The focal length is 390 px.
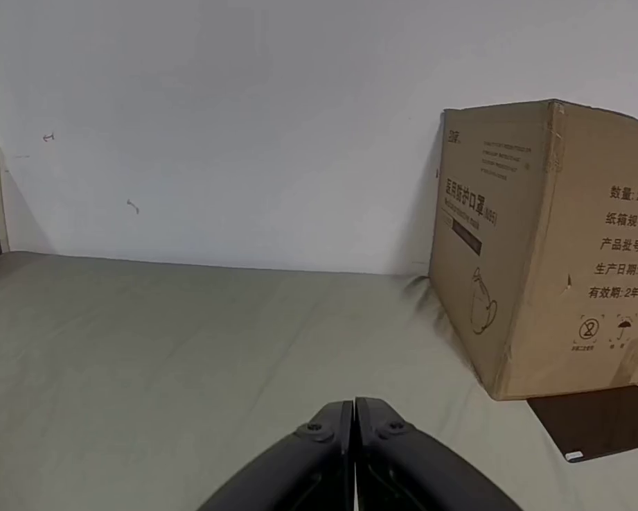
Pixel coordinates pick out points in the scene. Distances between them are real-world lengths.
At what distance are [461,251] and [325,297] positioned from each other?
360 mm

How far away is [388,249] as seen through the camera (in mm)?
1168

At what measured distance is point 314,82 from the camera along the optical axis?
1020mm

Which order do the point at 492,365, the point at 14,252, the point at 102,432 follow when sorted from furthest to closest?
the point at 14,252 → the point at 492,365 → the point at 102,432

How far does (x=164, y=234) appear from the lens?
3.874ft

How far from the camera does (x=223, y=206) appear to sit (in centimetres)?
114.4

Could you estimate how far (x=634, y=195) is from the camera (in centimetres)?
47.6

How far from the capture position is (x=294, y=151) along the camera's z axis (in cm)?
108.6

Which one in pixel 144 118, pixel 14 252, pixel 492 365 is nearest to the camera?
pixel 492 365

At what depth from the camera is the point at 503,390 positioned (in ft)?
1.98

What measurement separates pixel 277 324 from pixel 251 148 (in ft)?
1.70

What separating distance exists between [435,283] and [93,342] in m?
0.88

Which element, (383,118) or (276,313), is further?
(383,118)

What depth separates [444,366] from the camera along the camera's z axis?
71.5cm

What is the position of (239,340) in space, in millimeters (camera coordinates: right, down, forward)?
(-163, 172, 780)

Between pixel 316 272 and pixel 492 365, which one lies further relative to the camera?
pixel 316 272

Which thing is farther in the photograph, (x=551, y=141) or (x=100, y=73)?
(x=100, y=73)

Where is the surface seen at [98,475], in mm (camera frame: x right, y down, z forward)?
(-299, 292, 423)

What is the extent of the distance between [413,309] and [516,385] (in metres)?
0.37

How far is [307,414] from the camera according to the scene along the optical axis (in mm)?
583

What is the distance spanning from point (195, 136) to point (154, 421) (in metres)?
0.81

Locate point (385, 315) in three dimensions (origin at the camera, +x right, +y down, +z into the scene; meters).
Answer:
(0.156, 0.142, 0.918)

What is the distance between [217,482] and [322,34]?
1.05m
